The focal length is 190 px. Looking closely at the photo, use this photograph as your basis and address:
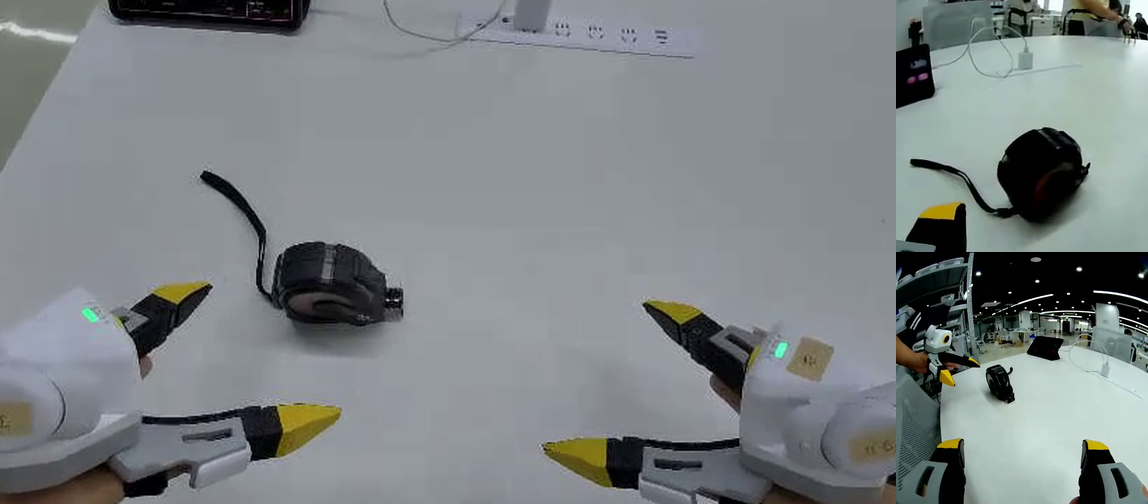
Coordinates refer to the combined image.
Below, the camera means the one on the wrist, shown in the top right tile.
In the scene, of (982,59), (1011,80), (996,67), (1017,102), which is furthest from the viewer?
(982,59)

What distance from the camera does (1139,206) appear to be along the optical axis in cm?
19.1

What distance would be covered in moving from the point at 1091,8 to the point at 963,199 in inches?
62.63

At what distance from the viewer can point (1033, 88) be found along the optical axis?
1.577 ft

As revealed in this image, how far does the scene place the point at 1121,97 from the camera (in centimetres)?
43.3

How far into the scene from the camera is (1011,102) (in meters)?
0.427

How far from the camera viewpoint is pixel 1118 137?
0.304 metres

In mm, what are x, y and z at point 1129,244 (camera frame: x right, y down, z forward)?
(105, 132, 157)

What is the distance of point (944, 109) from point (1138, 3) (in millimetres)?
6692

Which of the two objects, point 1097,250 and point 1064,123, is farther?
point 1064,123

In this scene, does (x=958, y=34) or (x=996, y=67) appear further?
(x=958, y=34)

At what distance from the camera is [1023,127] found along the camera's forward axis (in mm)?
349

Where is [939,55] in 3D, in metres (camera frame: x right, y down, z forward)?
(-0.439, -0.338, 0.869)

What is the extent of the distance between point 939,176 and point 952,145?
7.2 cm

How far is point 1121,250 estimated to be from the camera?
15.3cm

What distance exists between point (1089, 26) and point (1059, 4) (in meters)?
5.498

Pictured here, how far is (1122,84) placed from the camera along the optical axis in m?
0.508
